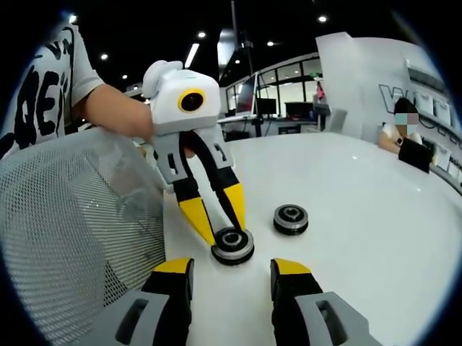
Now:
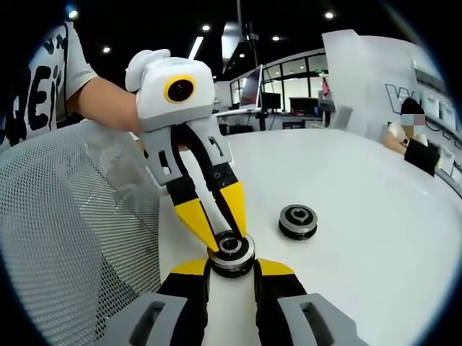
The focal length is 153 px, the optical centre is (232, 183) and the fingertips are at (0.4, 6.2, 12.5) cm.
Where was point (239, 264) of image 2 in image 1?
[239, 255]
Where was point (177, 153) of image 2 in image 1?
[184, 156]
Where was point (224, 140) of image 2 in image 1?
[226, 147]
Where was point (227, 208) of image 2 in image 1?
[230, 206]
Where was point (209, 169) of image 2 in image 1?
[214, 172]
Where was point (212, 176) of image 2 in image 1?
[216, 177]
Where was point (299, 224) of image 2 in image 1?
[292, 221]
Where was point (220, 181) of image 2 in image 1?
[224, 182]
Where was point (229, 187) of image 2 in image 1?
[231, 187]
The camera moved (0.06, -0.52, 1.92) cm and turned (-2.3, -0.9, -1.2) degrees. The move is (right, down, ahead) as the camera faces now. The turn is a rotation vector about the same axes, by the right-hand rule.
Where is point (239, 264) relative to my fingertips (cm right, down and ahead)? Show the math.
Same point in image 1: (239, 255)
Lens distortion: too large to triangulate
Depth ≈ 10.8 cm
Right of the camera ≈ 0.5 cm
Down from the camera ≈ 6.3 cm
From the fingertips = (right, down, depth) - fingertips = (0.5, 6.3, 10.8) - (0.4, 6.2, 12.5) = (0.1, 0.1, -1.7) cm
Between the fingers? yes
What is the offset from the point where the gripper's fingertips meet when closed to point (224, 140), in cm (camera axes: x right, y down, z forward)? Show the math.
Same point in image 1: (226, 147)
Lens distortion: small
Corrected for the turn = (226, 147) rotated by (2.3, 0.9, 1.2) degrees = (229, 140)
Parallax in x = 229 - 224 = 5 px, too small to triangulate
Depth ≈ 14.4 cm
Right of the camera ≈ -0.8 cm
Down from the camera ≈ -4.2 cm
From the fingertips = (right, down, depth) - fingertips = (-0.8, -4.2, 14.4) - (0.4, 6.2, 12.5) = (-1.2, -10.4, 1.9) cm
Between the fingers? no
